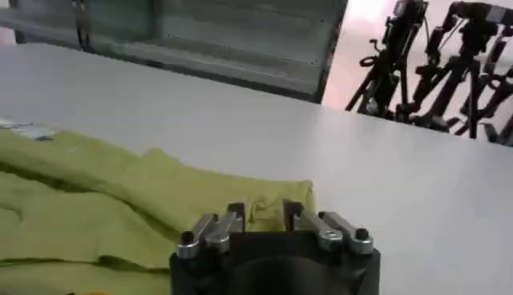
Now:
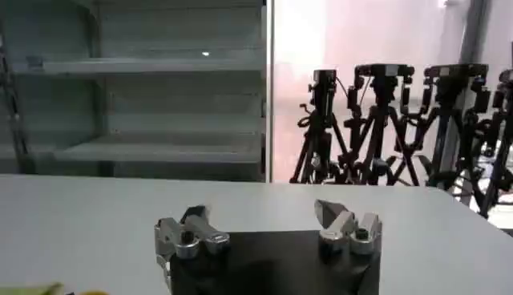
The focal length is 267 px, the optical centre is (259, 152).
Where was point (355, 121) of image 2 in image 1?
[429, 69]
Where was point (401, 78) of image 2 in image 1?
[502, 27]
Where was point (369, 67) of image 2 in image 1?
[468, 6]
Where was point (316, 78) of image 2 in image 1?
[398, 11]
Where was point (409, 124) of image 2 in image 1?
[487, 86]
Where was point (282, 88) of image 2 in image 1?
[352, 19]
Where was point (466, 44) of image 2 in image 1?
out of view
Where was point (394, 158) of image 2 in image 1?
[457, 120]
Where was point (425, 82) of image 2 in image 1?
out of view
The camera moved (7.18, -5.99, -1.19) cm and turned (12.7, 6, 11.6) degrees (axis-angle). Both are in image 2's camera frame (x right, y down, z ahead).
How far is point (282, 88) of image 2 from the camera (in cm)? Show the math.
Match in image 1: (352, 19)
Lens distortion: small
Without the rotation = (352, 19) rotated by (-12.7, -6, -11.6) degrees = (296, 77)
Parallax in x = 296 - 282 = 14 px
Pixels from centre = 296 - 259 = 37 px
Depth = (focal length × move right - pixels from centre × move ahead) / parallax = (267 × 7.18 - 37 × (-1.19)) / 14 = (1917.06 - (-44.03)) / 14 = 1961.09 / 14 = 140.1 cm
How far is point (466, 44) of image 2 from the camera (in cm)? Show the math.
Match in image 1: out of view, so can't triangulate
Depth by eye ≈ 140.6 cm
